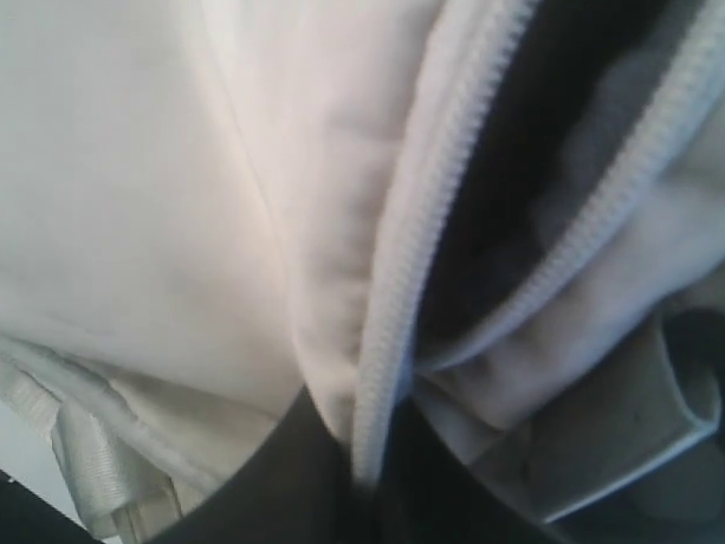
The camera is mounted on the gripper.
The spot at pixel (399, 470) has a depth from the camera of 8.0 cm.
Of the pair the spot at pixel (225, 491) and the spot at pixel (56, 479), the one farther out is the spot at pixel (56, 479).
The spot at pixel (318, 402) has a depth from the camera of 9.5 cm.
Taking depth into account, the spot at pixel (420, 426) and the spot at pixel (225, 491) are 3.2 cm apart.
